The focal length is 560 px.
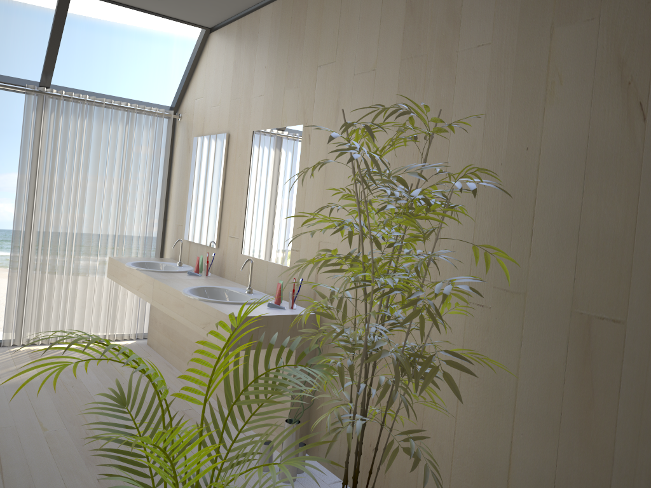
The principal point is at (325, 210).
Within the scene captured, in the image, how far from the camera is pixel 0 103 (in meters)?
13.2

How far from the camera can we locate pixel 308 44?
134 inches

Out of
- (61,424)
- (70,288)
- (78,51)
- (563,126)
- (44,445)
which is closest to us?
(563,126)

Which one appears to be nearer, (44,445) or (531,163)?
(531,163)

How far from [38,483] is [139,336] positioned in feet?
8.40

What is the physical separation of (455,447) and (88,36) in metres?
14.4

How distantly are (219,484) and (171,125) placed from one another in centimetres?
406

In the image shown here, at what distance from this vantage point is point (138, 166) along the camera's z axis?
4.93m

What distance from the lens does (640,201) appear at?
1.74 metres

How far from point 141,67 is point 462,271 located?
544 inches

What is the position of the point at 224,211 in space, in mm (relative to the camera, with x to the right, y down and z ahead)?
(-759, 12, 4213)

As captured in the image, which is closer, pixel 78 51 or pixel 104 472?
pixel 104 472

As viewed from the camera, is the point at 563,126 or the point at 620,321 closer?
the point at 620,321

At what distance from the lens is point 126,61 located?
14.3 metres

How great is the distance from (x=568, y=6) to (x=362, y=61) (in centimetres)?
117

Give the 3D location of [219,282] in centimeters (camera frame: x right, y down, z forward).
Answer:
(-73, 50, 390)

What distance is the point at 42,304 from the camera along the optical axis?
4548 mm

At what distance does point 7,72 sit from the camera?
43.5 feet

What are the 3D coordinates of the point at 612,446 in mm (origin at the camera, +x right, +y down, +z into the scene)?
(895, 736, 1754)

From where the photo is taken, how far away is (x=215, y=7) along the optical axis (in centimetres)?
415

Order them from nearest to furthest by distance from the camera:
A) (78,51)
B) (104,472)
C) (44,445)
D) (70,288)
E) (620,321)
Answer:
(620,321) → (104,472) → (44,445) → (70,288) → (78,51)

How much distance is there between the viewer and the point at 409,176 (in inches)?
102

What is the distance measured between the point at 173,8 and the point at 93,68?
36.1ft
